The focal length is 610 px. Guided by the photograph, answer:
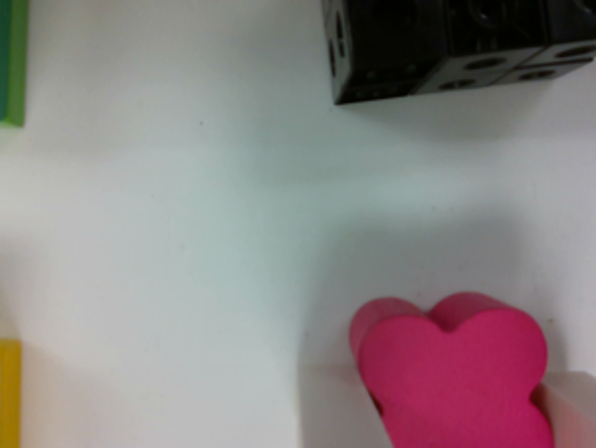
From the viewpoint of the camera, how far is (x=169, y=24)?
5.94 inches

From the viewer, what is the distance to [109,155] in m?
0.15

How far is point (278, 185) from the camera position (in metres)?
0.15

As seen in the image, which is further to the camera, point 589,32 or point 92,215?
point 92,215

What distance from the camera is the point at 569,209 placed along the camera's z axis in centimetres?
15.4

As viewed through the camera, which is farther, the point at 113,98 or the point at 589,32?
the point at 113,98

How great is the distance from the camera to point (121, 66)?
5.94 inches

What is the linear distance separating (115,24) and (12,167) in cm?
4.3

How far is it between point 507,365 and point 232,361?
66 millimetres

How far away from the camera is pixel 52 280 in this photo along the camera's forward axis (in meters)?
0.15

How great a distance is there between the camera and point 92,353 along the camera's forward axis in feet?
0.50

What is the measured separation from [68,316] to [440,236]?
95mm

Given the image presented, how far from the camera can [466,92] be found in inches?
6.03

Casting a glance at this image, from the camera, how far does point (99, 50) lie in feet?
0.49

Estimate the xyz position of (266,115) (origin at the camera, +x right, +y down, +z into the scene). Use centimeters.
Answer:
(-0.8, -2.7, 15.2)

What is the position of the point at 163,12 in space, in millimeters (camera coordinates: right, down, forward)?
(-33, -52, 151)

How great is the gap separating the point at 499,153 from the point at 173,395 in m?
0.10

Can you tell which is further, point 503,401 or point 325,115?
point 325,115

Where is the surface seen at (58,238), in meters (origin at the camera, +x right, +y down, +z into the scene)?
(-0.059, 0.004, 0.151)

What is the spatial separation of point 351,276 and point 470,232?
32mm
